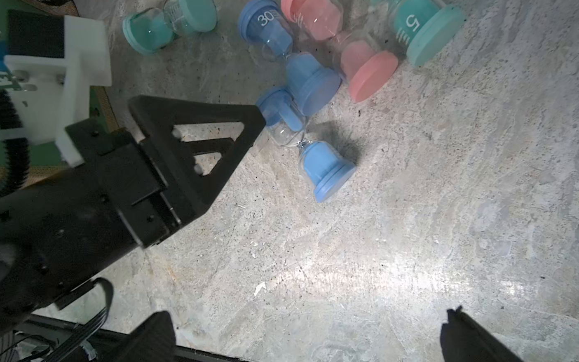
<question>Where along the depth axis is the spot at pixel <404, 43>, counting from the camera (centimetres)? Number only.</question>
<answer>20.2</answer>
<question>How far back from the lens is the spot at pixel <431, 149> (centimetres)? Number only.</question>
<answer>22.5</answer>
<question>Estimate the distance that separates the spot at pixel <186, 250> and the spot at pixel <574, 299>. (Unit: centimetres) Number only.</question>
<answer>38.3</answer>
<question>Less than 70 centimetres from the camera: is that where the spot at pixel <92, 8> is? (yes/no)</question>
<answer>yes</answer>
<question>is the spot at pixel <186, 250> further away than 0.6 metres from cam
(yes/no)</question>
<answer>no</answer>
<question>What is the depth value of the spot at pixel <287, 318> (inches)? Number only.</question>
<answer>12.1</answer>
